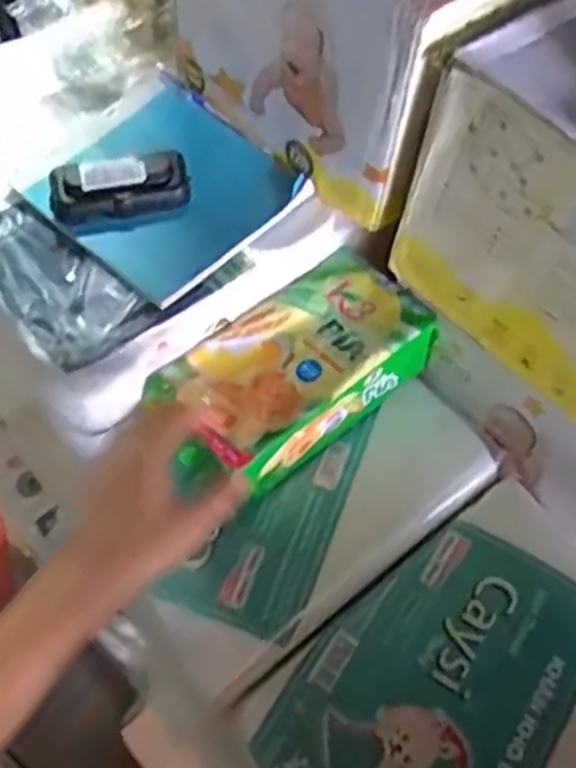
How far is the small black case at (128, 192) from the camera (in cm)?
61.0
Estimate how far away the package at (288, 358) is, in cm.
62.7
